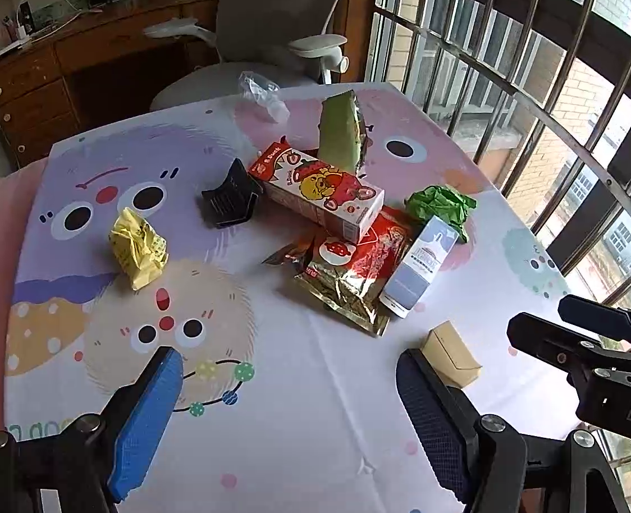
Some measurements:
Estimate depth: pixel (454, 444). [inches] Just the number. 2.8
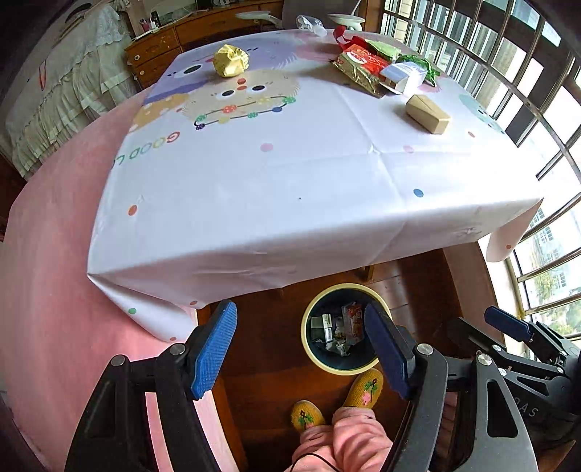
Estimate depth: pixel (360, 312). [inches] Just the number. 27.5
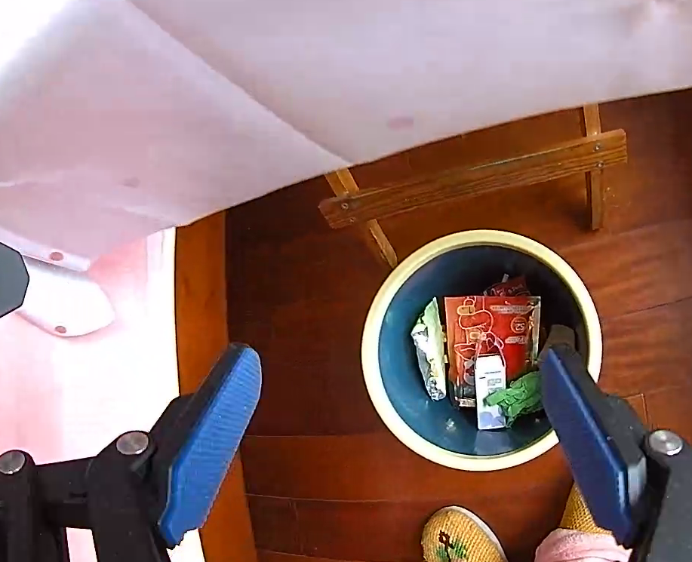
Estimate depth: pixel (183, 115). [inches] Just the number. 6.0
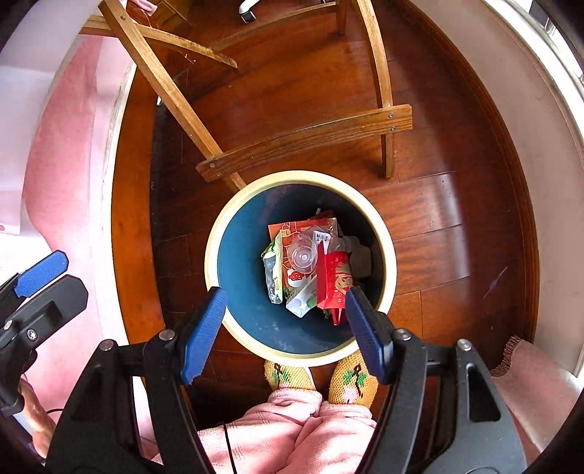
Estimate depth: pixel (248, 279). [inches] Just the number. 14.6
